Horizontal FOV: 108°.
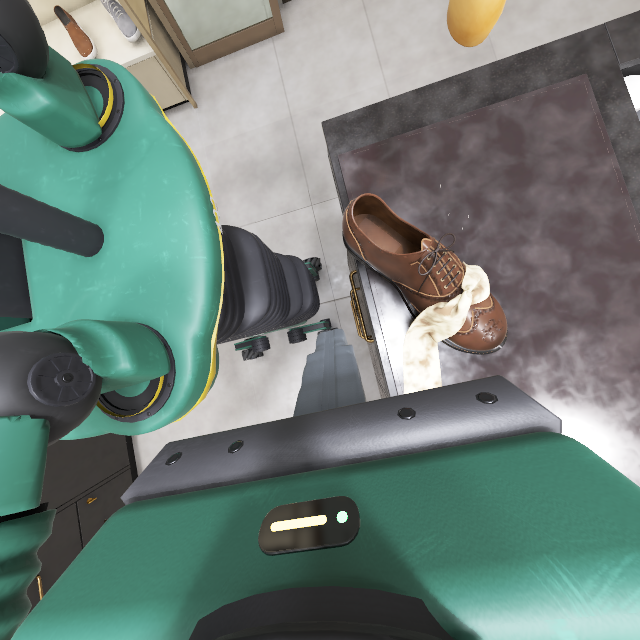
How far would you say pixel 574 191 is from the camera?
359 millimetres

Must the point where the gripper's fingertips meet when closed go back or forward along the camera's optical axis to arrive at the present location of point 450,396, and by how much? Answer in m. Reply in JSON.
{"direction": "back", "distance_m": 0.120}

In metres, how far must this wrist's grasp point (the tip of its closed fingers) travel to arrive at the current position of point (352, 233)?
0.202

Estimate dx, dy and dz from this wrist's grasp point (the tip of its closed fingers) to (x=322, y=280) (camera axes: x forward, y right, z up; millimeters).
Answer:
(1195, 4, 255)

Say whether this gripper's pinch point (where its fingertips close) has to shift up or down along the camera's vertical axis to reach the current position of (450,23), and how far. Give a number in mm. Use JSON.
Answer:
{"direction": "up", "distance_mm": 265}

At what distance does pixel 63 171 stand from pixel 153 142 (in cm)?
14.9

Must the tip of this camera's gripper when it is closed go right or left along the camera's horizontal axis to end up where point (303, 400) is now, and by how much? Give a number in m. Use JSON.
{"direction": "left", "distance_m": 0.018}

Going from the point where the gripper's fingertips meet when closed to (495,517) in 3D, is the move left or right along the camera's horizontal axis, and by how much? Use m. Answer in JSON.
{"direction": "right", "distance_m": 0.017}

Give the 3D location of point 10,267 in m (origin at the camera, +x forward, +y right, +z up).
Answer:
(0.340, -0.455, 0.077)

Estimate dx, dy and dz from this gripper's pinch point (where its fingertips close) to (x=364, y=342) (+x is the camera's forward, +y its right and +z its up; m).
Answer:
(1.145, 0.245, -0.110)

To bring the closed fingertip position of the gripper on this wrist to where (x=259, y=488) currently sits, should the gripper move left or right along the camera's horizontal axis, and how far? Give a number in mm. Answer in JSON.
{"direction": "left", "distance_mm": 25}

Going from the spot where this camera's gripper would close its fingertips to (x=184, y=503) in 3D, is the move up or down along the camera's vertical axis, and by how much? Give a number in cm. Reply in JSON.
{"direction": "down", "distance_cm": 2.4}

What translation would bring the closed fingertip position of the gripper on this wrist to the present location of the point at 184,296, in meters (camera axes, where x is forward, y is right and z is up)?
(0.125, -0.192, 0.051)

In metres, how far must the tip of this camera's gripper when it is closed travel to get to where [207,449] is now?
0.124

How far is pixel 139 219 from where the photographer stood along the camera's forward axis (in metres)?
0.321

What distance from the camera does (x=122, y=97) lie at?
0.331 metres

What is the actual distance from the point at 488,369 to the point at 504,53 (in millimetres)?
1987

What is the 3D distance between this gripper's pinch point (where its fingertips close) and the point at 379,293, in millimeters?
235

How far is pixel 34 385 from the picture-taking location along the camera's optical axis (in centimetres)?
17.9

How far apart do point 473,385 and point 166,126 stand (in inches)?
18.95
